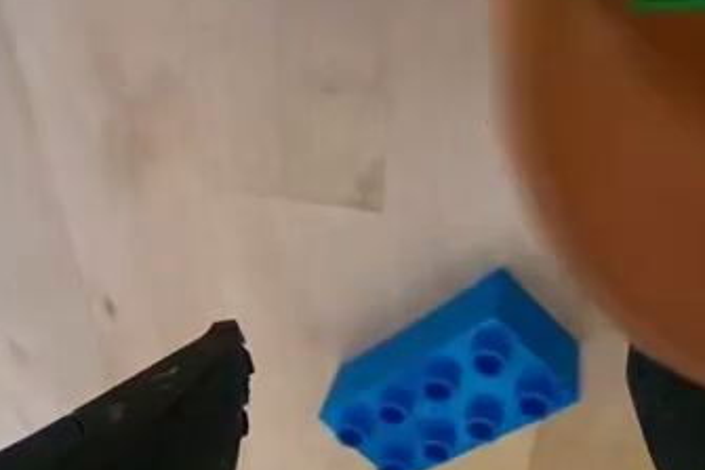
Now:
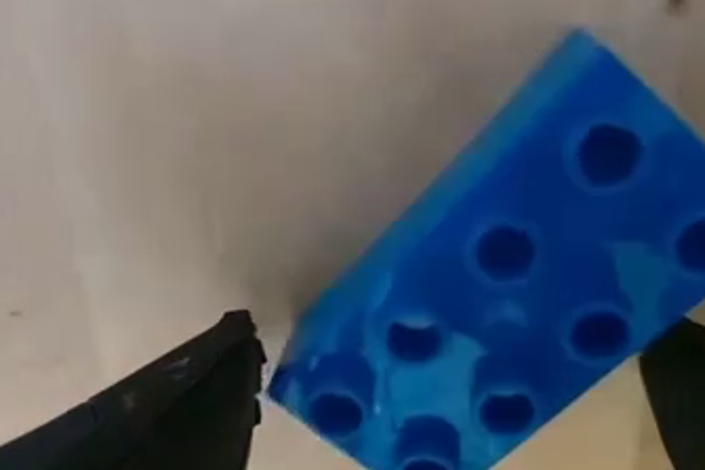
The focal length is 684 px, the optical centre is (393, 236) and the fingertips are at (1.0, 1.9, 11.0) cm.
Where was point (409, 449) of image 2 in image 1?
[388, 458]
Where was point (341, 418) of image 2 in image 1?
[353, 439]
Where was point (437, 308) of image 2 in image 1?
[403, 404]
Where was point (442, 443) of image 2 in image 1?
[404, 458]
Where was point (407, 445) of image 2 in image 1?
[387, 456]
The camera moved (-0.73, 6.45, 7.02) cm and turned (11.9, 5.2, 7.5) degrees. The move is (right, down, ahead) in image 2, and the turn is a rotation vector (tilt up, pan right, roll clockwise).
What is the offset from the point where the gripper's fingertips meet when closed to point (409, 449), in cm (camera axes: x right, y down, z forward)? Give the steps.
Match in image 1: (388, 458)
Lens distortion: small
With the camera's turn undone = (388, 458) rotated by (-11.9, -5.2, -7.5) degrees = (364, 633)
Shift in y = 633 − 449 = 184 px
Pixels from centre = 633 − 236 = 397 px
Depth = (focal length × move down − pixels from centre × move ahead) ÷ shift = (684 × 6.45 − 397 × 7.02) ÷ 184 = (4411.8 − 2786.94) ÷ 184 = 1624.86 ÷ 184 = 8.8 cm
Right of the camera = (x − centre x) × depth ÷ focal length = (409 − 393) × 8.8 ÷ 684 = 0.2 cm
Down from the camera = (y − centre y) × depth ÷ focal length = (449 − 236) × 8.8 ÷ 684 = 2.7 cm
From the fingertips = (right, down, depth) − fingertips = (0.2, 2.7, 8.8) − (1.0, 1.9, 11.0) = (-0.8, 0.8, -2.2) cm
Between the fingers? yes
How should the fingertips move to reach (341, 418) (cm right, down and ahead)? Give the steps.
Match in image 1: (353, 439)
Lens distortion: small
With the camera's turn undone = (353, 439) rotated by (-11.9, -5.2, -7.5) degrees = (323, 617)
Shift in y = 617 − 418 = 199 px
Pixels from centre = 617 − 236 = 381 px
Depth = (focal length × move down − pixels from centre × move ahead) ÷ shift = (684 × 6.45 − 381 × 7.02) ÷ 199 = (4411.8 − 2674.62) ÷ 199 = 1737.18 ÷ 199 = 8.7 cm
Right of the camera = (x − centre x) × depth ÷ focal length = (341 − 393) × 8.7 ÷ 684 = -0.7 cm
Down from the camera = (y − centre y) × depth ÷ focal length = (418 − 236) × 8.7 ÷ 684 = 2.3 cm
From the fingertips = (right, down, depth) − fingertips = (-0.7, 2.3, 8.7) − (1.0, 1.9, 11.0) = (-1.7, 0.4, -2.3) cm
Between the fingers? yes
